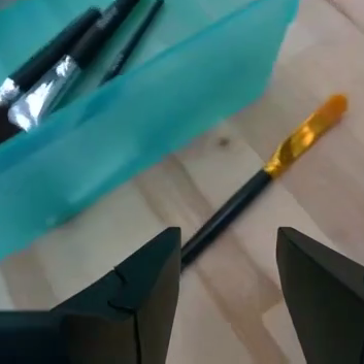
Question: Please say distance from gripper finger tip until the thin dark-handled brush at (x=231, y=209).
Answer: Around 1.7 in.

